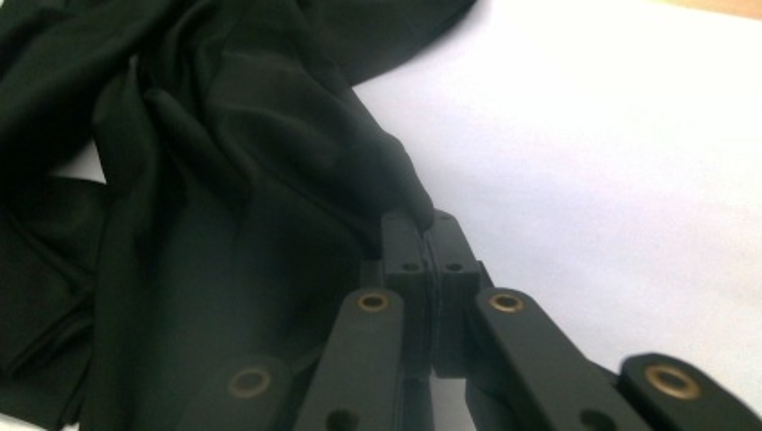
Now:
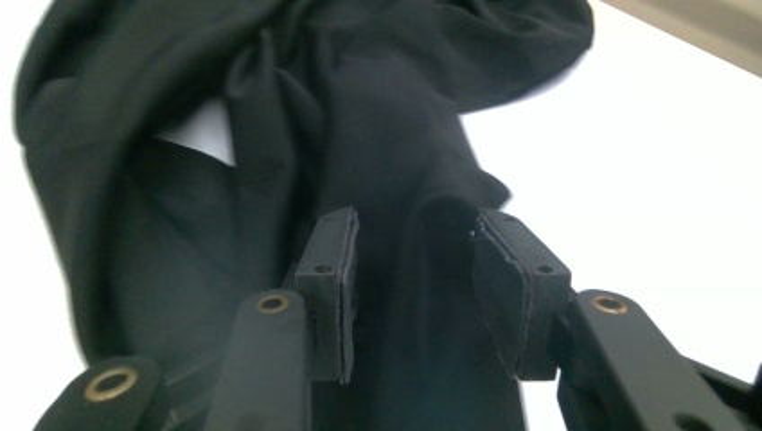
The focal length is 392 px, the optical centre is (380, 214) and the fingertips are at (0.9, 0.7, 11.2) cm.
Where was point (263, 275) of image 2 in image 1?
[122, 274]
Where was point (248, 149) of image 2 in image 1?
[114, 164]
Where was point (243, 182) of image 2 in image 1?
[118, 197]
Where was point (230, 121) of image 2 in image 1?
[96, 144]
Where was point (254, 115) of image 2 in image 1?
[116, 133]
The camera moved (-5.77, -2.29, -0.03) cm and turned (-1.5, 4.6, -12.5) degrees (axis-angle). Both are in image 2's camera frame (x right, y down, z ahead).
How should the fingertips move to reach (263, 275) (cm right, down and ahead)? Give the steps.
In image 1: (122, 274)
Lens distortion: small
With the camera's turn undone = (122, 274) rotated by (1.5, -4.6, 12.5) degrees = (69, 203)
Disparity in x = 69 - 263 = -194 px
Pixels from centre = 69 - 380 = -311 px
Depth = (focal length * move right - pixels from centre * move ahead) / disparity = (392 * (-5.77) - (-311) * (-0.03)) / (-194) = (-2261.84 - 9.33) / (-194) = -2271.17 / (-194) = 11.7 cm
Right of the camera = (x - centre x) * depth / focal length = (263 - 380) * 11.7 / 392 = -3.5 cm
Down from the camera = (y - centre y) * depth / focal length = (275 - 214) * 11.7 / 392 = 1.8 cm
From the fingertips = (right, down, depth) - fingertips = (-3.5, 1.8, 11.7) - (0.9, 0.7, 11.2) = (-4.4, 1.1, 0.5) cm
Between the fingers? maybe
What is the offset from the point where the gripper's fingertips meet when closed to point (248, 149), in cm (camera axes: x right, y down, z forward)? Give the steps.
In image 1: (114, 164)
Lens distortion: small
With the camera's turn undone = (114, 164) rotated by (1.5, -4.6, 12.5) degrees = (84, 87)
Disparity in x = 84 - 248 = -164 px
Pixels from centre = 84 - 380 = -296 px
Depth = (focal length * move right - pixels from centre * move ahead) / disparity = (392 * (-5.77) - (-296) * (-0.03)) / (-164) = (-2261.84 - 8.88) / (-164) = -2270.72 / (-164) = 13.8 cm
Right of the camera = (x - centre x) * depth / focal length = (248 - 380) * 13.8 / 392 = -4.6 cm
Down from the camera = (y - centre y) * depth / focal length = (149 - 214) * 13.8 / 392 = -2.3 cm
From the fingertips = (right, down, depth) - fingertips = (-4.6, -2.3, 13.8) - (0.9, 0.7, 11.2) = (-5.5, -3.0, 2.6) cm
Between the fingers? no
